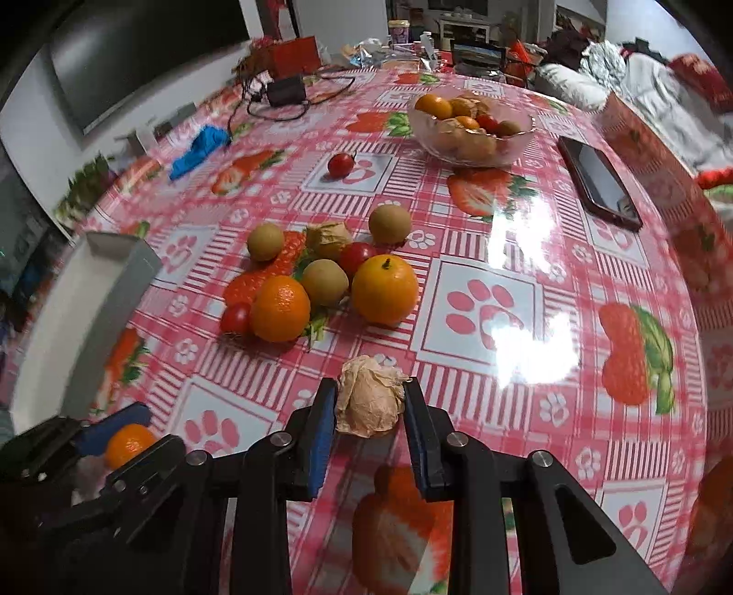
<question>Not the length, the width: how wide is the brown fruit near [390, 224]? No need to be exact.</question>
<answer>26 millimetres</answer>
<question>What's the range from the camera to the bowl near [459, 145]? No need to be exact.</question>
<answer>199 millimetres</answer>
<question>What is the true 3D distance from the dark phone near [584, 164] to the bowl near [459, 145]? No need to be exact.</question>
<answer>166 millimetres</answer>
